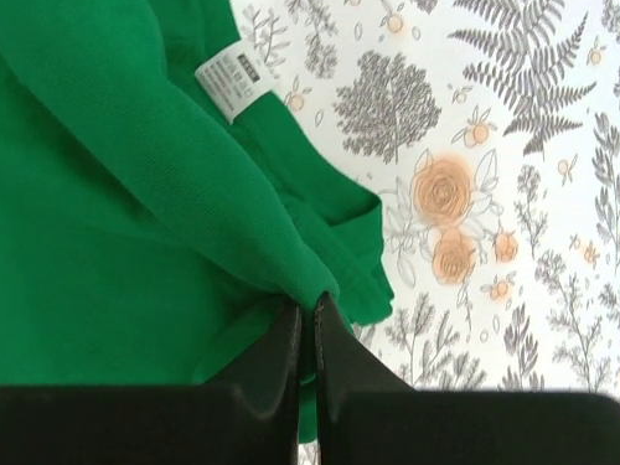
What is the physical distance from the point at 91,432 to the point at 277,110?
220 millimetres

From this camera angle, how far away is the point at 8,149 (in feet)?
0.543

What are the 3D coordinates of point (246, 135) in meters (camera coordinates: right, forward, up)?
(-0.031, 0.235, 0.046)

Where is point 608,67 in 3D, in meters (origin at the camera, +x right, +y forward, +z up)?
(0.194, 0.313, 0.107)

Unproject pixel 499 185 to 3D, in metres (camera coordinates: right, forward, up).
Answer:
(0.116, 0.297, 0.029)

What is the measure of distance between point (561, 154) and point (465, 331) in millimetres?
129

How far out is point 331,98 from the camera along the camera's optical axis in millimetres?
260

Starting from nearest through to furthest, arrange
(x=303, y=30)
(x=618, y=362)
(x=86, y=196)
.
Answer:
(x=86, y=196) → (x=303, y=30) → (x=618, y=362)

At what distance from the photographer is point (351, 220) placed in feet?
0.818

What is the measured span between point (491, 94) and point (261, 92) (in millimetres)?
142

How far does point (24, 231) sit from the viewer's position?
6.77 inches

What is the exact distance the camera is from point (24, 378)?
0.186 m

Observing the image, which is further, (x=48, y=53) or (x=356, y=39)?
(x=356, y=39)

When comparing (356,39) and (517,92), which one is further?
(517,92)

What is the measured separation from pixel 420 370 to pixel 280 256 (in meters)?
0.185

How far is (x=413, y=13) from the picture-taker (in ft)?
0.882

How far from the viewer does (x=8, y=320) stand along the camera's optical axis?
17.9 cm

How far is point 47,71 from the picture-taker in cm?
13.7

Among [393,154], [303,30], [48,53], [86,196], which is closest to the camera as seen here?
[48,53]

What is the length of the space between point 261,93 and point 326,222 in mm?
71

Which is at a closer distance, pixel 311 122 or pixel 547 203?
pixel 311 122

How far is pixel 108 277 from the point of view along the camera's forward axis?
0.582 ft

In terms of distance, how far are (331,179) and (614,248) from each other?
0.218 metres
